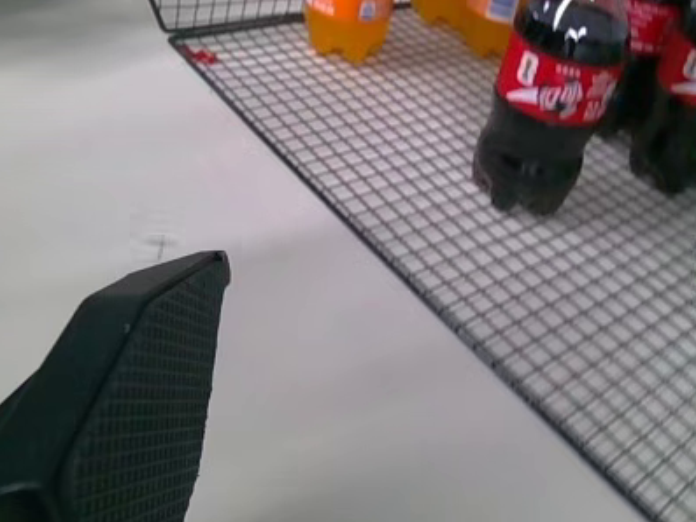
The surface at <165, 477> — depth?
7.9 cm
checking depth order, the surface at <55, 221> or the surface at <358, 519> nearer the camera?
the surface at <358, 519>
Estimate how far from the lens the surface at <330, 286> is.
33.1 cm
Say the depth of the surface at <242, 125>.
41.7 cm
